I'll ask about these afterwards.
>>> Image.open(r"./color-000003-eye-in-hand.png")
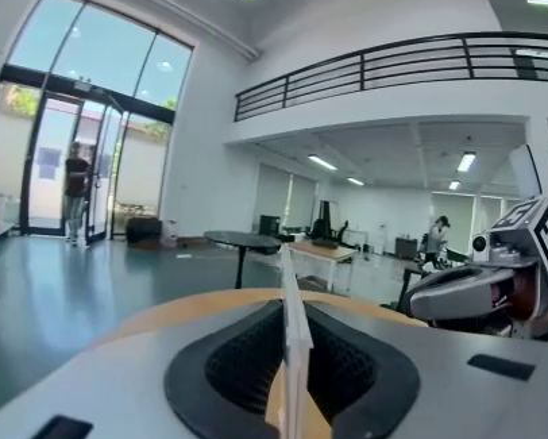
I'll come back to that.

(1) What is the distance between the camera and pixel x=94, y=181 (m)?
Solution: Pixel x=94, y=181 sits about 2.61 metres away.
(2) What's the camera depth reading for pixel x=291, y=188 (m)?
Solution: 5.74 metres or so.
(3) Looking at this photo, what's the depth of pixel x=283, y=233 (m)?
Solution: Maybe 5.73 metres.
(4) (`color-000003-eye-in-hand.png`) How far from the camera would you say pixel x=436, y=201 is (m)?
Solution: Depth: 4.91 metres.
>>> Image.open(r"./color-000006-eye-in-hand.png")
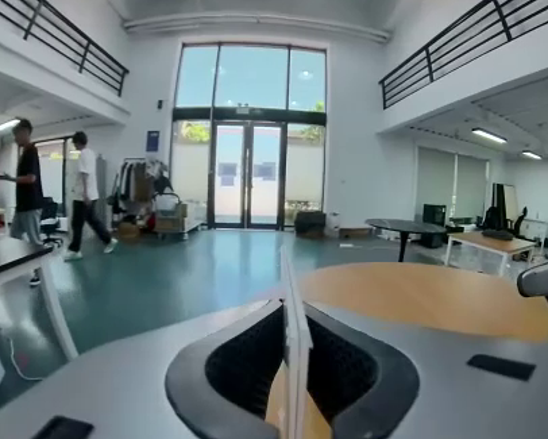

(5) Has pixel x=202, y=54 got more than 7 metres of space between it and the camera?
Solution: no
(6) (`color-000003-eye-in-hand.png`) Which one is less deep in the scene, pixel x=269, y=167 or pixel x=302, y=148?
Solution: The nearer one is pixel x=302, y=148.
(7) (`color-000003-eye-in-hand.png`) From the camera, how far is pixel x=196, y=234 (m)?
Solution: About 3.79 metres from the camera.
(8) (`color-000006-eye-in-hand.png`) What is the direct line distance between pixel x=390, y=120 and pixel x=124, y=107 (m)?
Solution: approx 4.92 metres
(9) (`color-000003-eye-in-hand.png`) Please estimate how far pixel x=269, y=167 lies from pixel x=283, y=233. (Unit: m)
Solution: Just about 1.86 metres.
